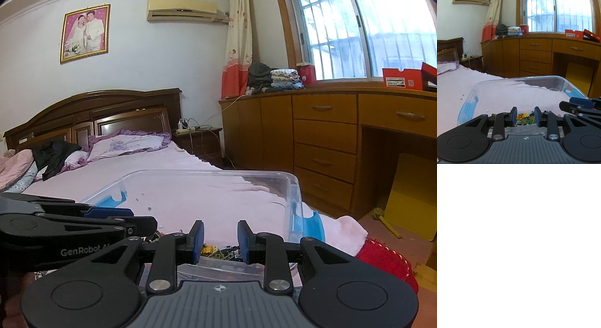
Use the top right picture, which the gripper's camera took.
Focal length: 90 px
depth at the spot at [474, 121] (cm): 8
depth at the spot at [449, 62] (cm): 132
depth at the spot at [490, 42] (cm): 175
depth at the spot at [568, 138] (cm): 5
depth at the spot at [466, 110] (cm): 17
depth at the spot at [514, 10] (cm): 161
